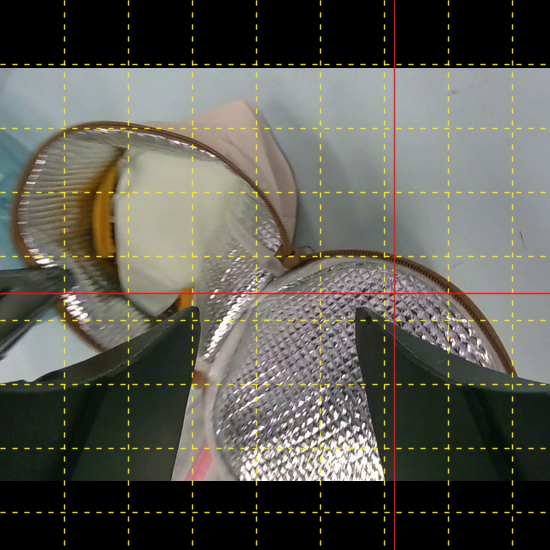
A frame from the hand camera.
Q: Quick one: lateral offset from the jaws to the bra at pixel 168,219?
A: left by 3.2 inches
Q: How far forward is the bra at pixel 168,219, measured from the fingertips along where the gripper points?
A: 4.3 inches
